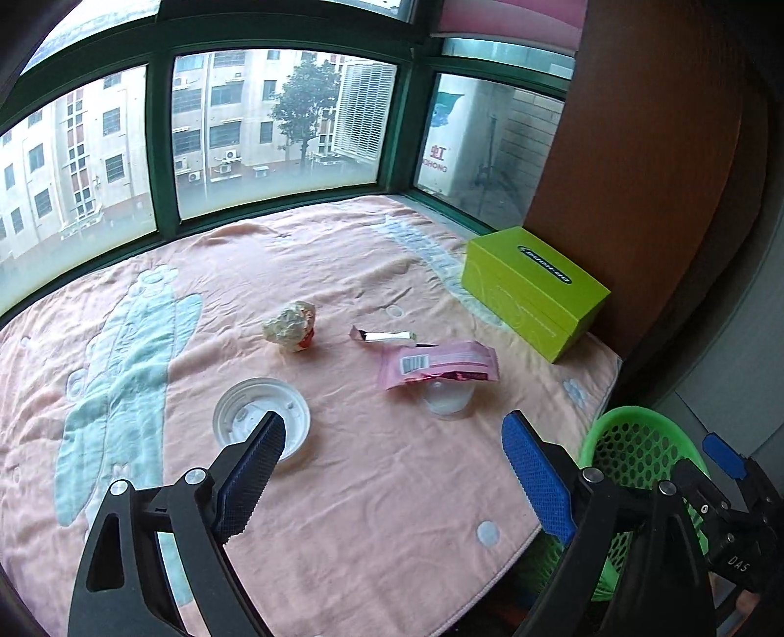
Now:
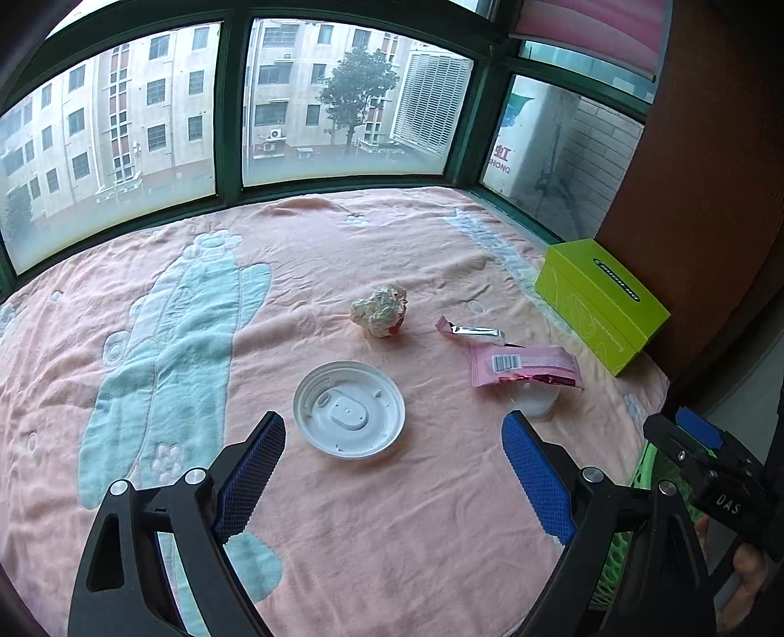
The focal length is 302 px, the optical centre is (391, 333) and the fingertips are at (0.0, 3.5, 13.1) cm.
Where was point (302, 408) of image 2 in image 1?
[221, 424]
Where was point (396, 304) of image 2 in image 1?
[302, 319]
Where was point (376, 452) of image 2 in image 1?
[282, 458]
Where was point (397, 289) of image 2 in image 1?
[304, 305]
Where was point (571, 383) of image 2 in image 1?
[483, 377]
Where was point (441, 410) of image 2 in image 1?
[351, 416]
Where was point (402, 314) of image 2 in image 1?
[308, 328]
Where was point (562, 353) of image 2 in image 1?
[476, 347]
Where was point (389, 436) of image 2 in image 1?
[296, 444]
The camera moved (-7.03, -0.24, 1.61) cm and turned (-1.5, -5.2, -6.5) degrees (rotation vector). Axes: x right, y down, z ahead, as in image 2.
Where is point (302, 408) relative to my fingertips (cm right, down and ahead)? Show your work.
In image 1: (221, 424)
Lens distortion: too large to triangulate
Estimated depth: about 24.6 cm
Right of the camera: about -7.6 cm
Down from the camera: about 6.4 cm
From the fingertips = (right, down, depth) - fingertips = (-7.6, 6.4, 24.6) - (0.0, 3.5, 13.1) = (-7.6, 2.9, 11.5) cm
Would the fingertips close on that exact spot? no
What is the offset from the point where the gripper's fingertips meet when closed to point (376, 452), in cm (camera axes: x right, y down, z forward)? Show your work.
In image 1: (282, 458)
Lens distortion: too large to triangulate
Estimated depth: about 22.4 cm
Right of the camera: about -1.2 cm
Down from the camera: about 9.3 cm
From the fingertips = (right, down, depth) - fingertips = (-1.2, 9.3, 22.4) - (0.0, 3.5, 13.1) = (-1.2, 5.8, 9.3) cm
Would the fingertips close on that exact spot? no
